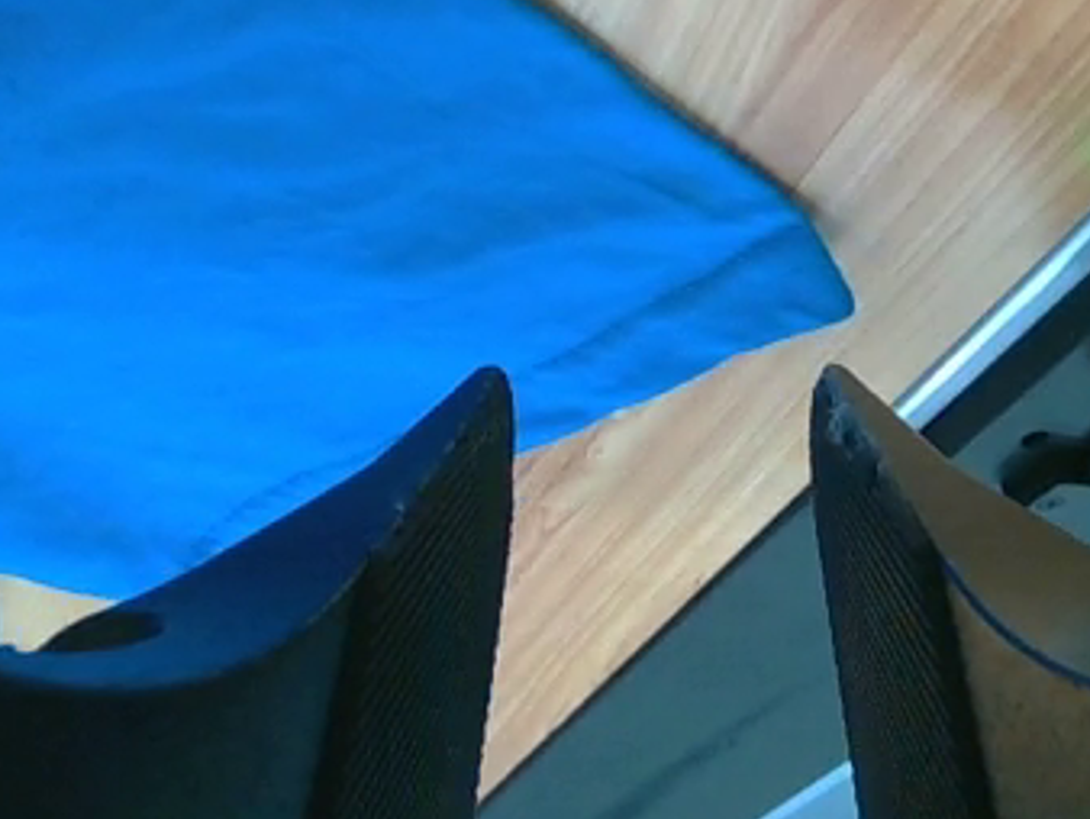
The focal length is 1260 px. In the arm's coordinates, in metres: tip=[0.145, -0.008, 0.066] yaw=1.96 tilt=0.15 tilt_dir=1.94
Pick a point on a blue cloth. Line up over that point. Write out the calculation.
Blue cloth: pixel (111, 172)
Spot straight below the gripper: (611, 93)
Gap right in the picture: about -0.072 m
Gap up in the picture: about -0.003 m
Picture right, in the arm's axes = (cos(yaw), sin(yaw)) = (cos(1.96), sin(1.96)) = (-0.379, 0.925)
Picture up, in the arm's axes = (-sin(yaw), cos(yaw)) = (-0.925, -0.379)
Move = gap right * picture right + gap up * picture up = -0.072 * (-0.379, 0.925) + (-0.003) * (-0.925, -0.379) = (0.030, -0.065) m
New position = tip + move = (0.145, -0.008) + (0.030, -0.065) = (0.175, -0.073) m
Distance to move = sqrt(0.030^2 + (-0.065)^2) = 0.072 m
Lined up to begin with (within 0.02 m)? 0.072 >= 0.02, so no
